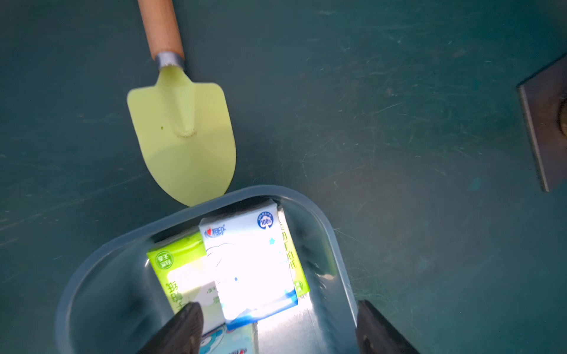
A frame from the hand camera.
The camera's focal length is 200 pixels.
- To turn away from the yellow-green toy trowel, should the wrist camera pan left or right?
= right
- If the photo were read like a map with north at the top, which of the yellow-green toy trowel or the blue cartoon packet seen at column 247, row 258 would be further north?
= the yellow-green toy trowel
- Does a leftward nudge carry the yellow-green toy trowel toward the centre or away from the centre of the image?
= away from the centre
